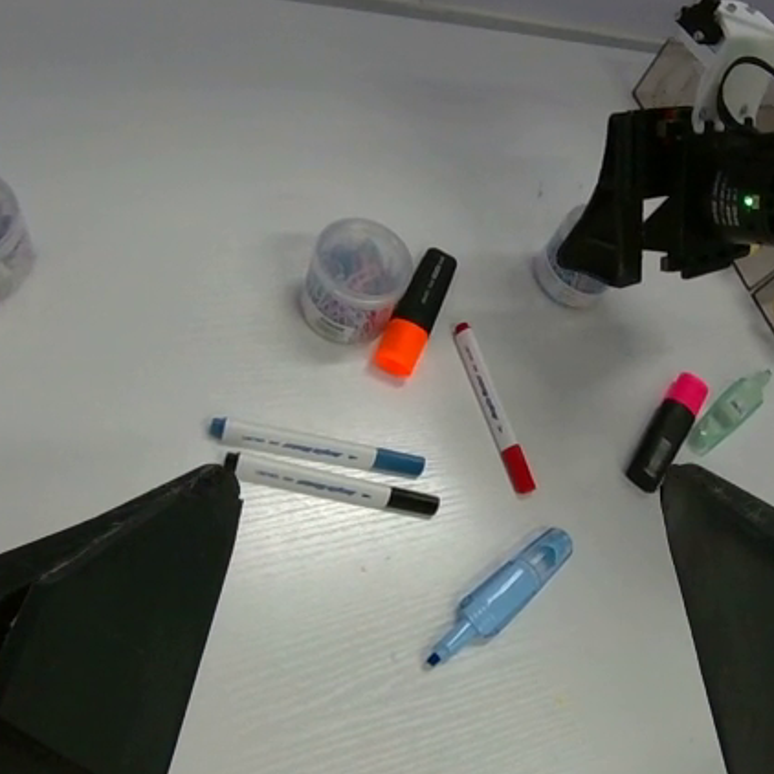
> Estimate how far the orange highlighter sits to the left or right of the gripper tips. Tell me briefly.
My estimate is 3.6 cm to the left.
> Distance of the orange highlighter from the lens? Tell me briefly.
That's 45.3 cm.
